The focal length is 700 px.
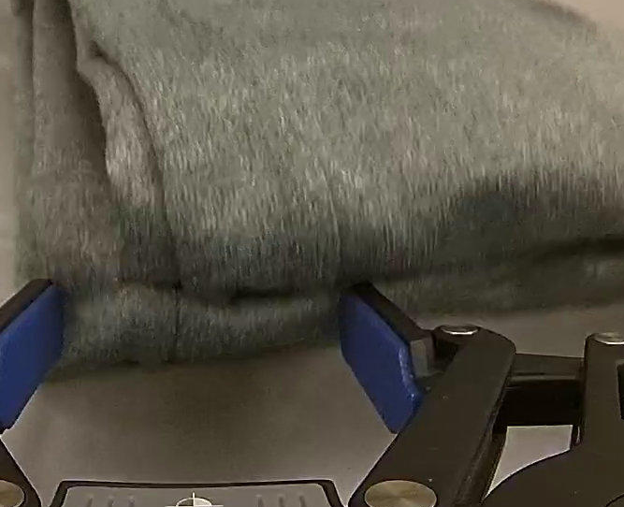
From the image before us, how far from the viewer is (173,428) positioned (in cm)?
17.8

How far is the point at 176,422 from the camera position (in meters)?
0.18

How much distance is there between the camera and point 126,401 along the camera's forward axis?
177mm

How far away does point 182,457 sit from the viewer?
174 mm

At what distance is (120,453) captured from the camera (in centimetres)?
16.8

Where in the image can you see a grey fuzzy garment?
(354, 126)
